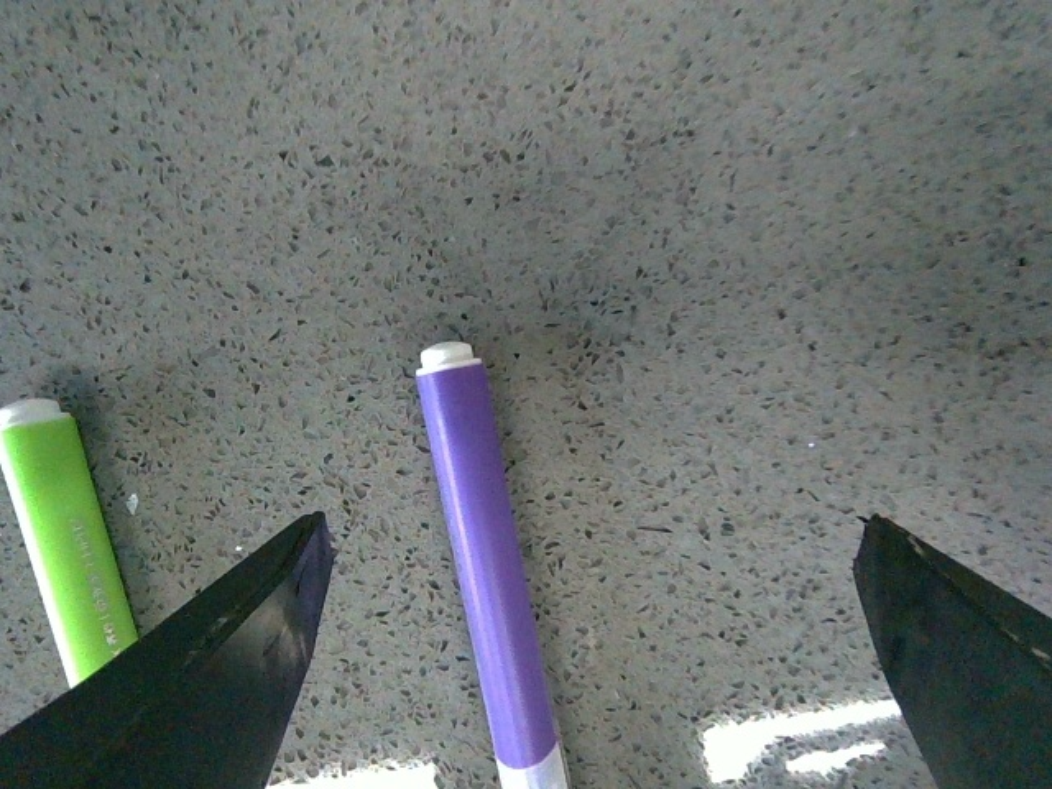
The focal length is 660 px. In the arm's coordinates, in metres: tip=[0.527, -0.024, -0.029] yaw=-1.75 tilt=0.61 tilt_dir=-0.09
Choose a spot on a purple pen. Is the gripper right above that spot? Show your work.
Purple pen: pixel (451, 377)
Going straight down, the gripper lands at: (573, 513)
Gap right in the picture ≈ -0.028 m
Gap up in the picture ≈ 0.031 m
Picture right, in the arm's axes = (cos(yaw), sin(yaw)) = (cos(-1.75), sin(-1.75)) = (-0.178, -0.984)
Picture up, in the arm's axes = (-sin(yaw), cos(yaw)) = (0.984, -0.178)
Move = gap right × picture right + gap up × picture up = -0.028 × (-0.178, -0.984) + 0.031 × (0.984, -0.178) = (0.035, 0.022) m
New position = tip + move = (0.527, -0.024) + (0.035, 0.022) = (0.562, -0.002) m
Length of the move = √(0.035² + 0.022²) = 0.041 m
Lined up (within 0.02 m)? 0.041 ≥ 0.02, so no
